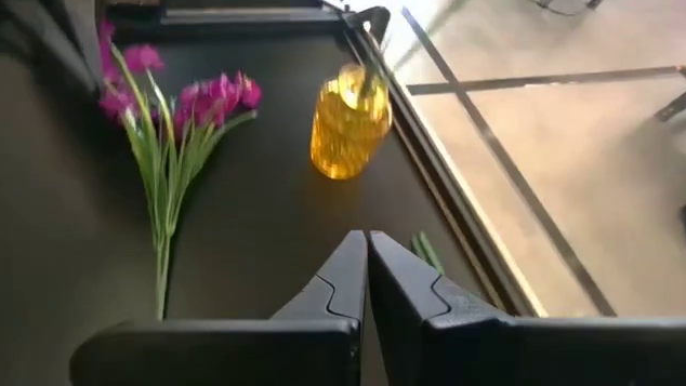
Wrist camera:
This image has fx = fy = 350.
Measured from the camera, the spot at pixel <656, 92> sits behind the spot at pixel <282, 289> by 80.3 in.
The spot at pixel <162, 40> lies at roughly 16.2 in from the camera.
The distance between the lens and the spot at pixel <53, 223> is 11.0 in.
